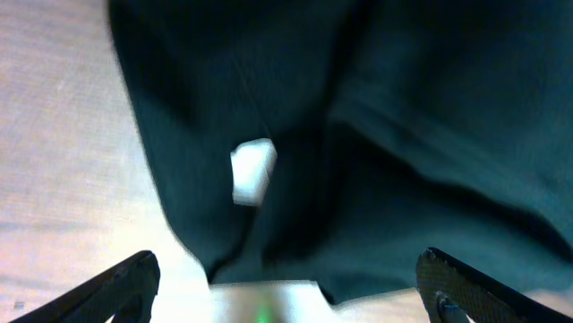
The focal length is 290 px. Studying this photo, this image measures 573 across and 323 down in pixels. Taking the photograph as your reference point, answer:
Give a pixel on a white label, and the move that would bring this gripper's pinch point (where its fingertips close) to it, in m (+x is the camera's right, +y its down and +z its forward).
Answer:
(253, 170), offset (-0.016, -0.029, 0.049)

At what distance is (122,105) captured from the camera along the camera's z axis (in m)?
0.125

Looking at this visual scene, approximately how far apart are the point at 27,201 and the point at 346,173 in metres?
0.164

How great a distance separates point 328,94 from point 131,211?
0.122 m

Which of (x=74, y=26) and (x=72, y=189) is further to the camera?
(x=72, y=189)

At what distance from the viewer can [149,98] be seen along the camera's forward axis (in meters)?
0.121

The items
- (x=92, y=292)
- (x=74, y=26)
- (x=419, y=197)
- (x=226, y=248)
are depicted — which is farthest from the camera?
(x=226, y=248)

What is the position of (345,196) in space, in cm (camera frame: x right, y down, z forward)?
(2.6, 1.5, 13.1)

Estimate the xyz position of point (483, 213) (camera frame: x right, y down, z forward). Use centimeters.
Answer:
(9.1, 2.4, 13.5)

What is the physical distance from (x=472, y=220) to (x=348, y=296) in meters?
0.081

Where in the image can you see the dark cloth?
(376,135)

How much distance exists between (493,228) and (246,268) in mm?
126

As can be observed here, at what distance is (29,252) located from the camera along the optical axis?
17.1 centimetres

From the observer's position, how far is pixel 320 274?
159 millimetres

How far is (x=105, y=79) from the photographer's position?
11.8 centimetres

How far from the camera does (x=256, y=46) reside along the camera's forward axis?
0.361 feet

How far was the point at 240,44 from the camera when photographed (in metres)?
0.109

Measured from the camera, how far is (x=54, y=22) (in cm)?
10.5

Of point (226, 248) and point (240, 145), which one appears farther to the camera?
point (226, 248)
